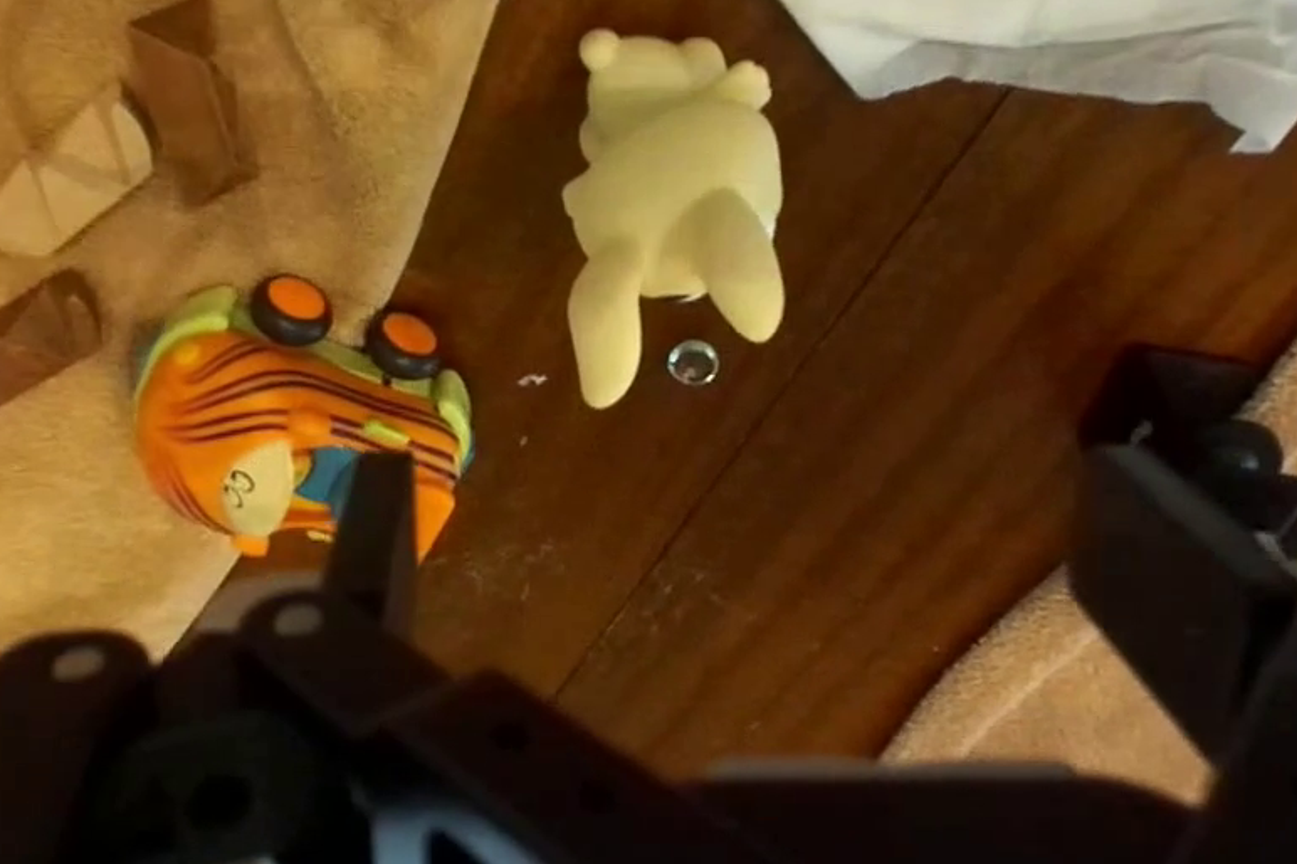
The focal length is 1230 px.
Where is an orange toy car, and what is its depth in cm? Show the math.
Pixel: (269, 400)
Endpoints: (136, 413), (471, 417)
Size in pixels = sqrt((471 - 136)**2 + (417 - 413)**2) = 335 px
True size ~ 11.7 cm
Depth = focal length * true size / size in pixels = 1230 * 11.7 / 335 = 43.0 cm
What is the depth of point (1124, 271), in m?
0.43
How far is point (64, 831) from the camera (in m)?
0.09
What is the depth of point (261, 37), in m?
0.38
